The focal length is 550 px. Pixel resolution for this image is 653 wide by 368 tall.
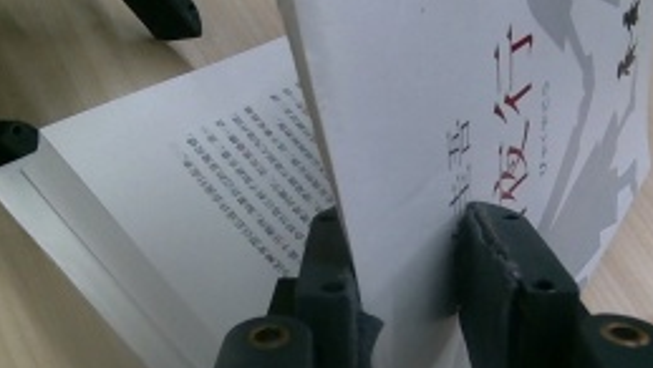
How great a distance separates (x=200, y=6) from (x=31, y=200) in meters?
0.12

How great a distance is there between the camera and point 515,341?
7.3cm

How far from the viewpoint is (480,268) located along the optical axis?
0.09m

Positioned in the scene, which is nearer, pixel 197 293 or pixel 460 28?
pixel 460 28

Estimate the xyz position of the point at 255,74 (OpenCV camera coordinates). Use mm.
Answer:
(-31, -48, 248)

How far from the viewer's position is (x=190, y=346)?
0.20 metres

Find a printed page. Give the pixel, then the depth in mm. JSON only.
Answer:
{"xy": [210, 180], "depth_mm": 217}

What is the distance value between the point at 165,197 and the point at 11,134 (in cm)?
5.3

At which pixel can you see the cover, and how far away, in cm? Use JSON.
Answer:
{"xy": [500, 66], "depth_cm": 10.4}

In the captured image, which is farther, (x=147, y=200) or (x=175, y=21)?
(x=175, y=21)

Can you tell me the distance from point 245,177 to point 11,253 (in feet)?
0.28

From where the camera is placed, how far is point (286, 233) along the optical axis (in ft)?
0.71

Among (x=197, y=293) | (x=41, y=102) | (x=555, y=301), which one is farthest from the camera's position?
(x=41, y=102)

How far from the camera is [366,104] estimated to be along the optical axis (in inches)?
3.05

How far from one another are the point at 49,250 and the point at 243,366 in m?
0.16

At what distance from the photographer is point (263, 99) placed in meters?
0.24

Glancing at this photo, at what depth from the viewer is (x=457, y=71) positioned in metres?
0.09

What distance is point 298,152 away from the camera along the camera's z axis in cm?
23.5

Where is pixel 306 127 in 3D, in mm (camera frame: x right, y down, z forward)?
(-8, -24, 242)
